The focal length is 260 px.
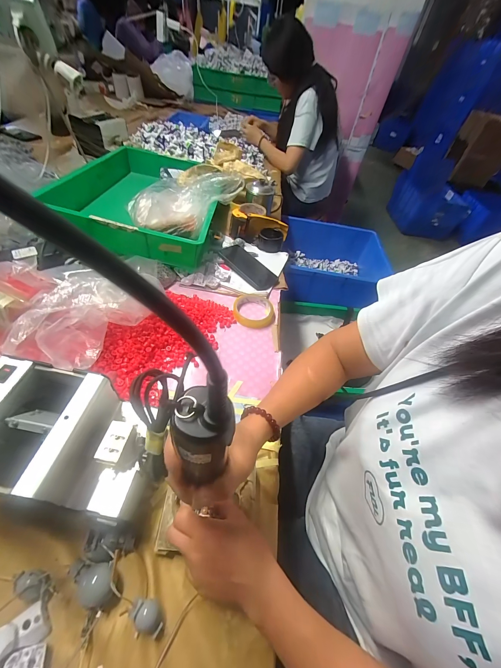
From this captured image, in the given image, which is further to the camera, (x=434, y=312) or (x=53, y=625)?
(x=53, y=625)

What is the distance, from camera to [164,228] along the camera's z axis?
27.43 inches

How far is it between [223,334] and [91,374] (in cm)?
28.6

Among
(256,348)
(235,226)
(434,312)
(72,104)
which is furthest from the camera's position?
(72,104)

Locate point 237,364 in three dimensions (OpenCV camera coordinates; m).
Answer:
(-0.026, 0.059, 0.508)

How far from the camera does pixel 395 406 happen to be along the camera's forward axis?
9.33 inches

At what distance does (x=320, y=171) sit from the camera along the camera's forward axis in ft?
4.714

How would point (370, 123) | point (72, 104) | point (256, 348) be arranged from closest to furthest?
point (256, 348), point (72, 104), point (370, 123)

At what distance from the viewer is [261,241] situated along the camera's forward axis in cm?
79.9

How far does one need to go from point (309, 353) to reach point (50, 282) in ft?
1.533

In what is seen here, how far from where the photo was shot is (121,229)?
574 mm

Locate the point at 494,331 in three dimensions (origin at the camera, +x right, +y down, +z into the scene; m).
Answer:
(0.174, -0.002, 0.186)

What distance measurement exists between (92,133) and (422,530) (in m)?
1.468

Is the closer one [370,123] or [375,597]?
[375,597]

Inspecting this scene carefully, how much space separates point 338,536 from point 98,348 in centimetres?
45.0

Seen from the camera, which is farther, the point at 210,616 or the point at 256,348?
the point at 256,348

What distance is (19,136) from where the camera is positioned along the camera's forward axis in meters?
1.244

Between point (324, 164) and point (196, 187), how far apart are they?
0.996 metres

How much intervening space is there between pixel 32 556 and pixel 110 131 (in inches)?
52.64

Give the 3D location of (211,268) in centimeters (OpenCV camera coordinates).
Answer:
(-9.9, -16.9, 67.0)

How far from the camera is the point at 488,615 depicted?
148 millimetres

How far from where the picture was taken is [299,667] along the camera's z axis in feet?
0.703

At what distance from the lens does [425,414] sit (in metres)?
0.209
